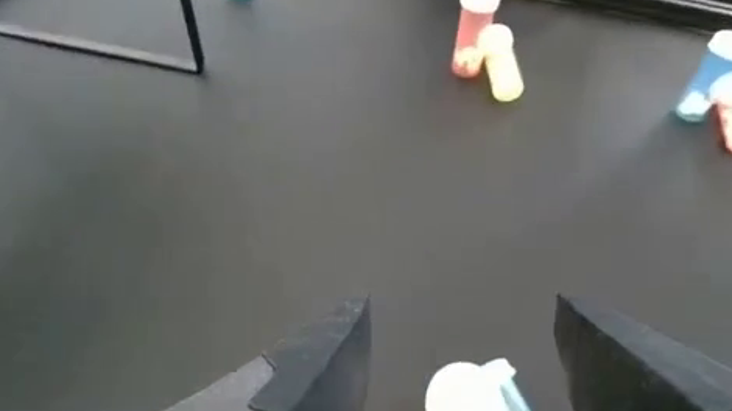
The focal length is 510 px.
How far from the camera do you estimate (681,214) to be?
304mm

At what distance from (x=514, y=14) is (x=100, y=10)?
0.345 metres

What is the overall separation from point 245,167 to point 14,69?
0.630 ft

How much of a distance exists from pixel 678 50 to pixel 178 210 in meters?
0.425

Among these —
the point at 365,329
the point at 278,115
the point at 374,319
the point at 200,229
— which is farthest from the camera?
the point at 278,115

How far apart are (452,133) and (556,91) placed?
0.102m

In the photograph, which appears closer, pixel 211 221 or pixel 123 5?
pixel 211 221

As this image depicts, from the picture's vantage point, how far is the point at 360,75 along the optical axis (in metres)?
0.385

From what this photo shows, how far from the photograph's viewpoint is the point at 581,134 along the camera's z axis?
0.349 meters

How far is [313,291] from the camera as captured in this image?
0.265 m

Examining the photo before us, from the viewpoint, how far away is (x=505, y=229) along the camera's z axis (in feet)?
0.963

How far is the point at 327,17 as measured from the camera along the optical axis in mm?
434

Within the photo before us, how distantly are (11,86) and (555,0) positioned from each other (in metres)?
0.442

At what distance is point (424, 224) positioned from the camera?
0.294 meters

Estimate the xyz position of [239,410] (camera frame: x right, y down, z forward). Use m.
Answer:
(-0.015, 0.025, 0.061)

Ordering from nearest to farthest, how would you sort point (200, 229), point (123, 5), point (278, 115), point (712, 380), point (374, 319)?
point (712, 380), point (374, 319), point (200, 229), point (278, 115), point (123, 5)

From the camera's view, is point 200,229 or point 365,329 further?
point 200,229

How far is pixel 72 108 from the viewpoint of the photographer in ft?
1.160

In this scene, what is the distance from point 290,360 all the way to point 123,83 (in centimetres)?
35.2

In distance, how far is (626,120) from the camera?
361 mm

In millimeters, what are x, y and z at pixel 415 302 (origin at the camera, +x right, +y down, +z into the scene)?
(26, 51, 261)

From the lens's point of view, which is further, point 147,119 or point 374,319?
point 147,119

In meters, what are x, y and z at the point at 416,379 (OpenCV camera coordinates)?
(0.024, 0.082, 0.234)
